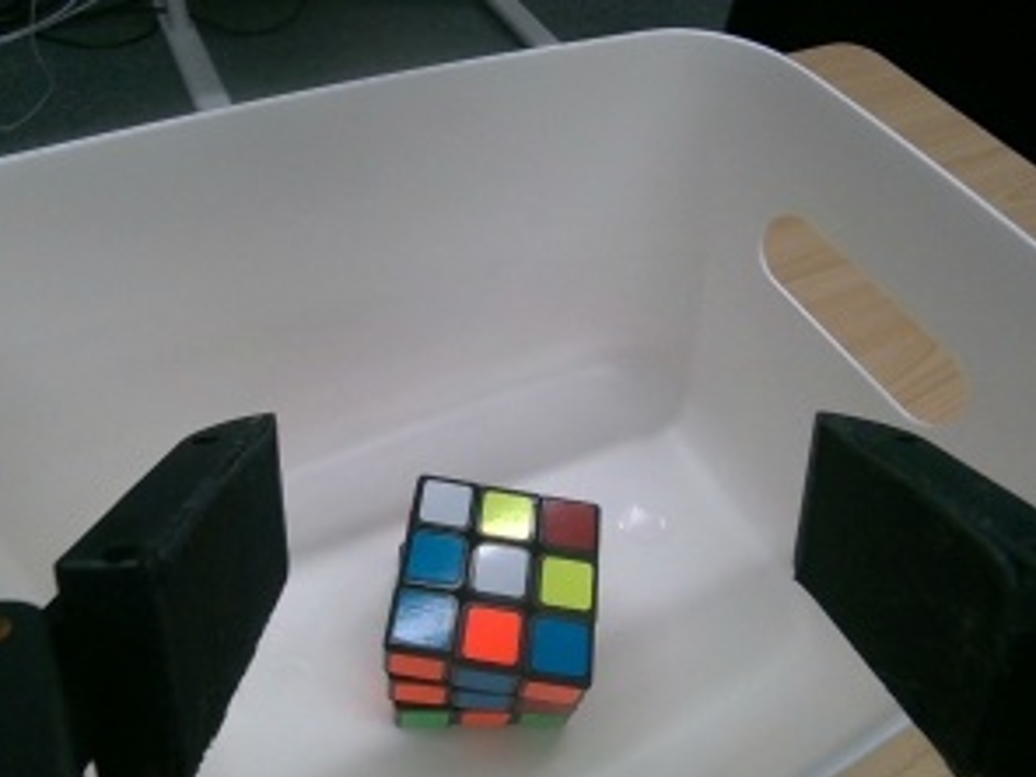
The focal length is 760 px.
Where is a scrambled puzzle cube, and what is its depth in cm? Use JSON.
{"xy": [491, 617], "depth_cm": 20.6}
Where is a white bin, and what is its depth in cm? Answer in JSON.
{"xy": [428, 257], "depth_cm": 24.8}
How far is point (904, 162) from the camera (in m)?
0.202
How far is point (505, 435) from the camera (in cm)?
30.9
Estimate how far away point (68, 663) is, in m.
0.067
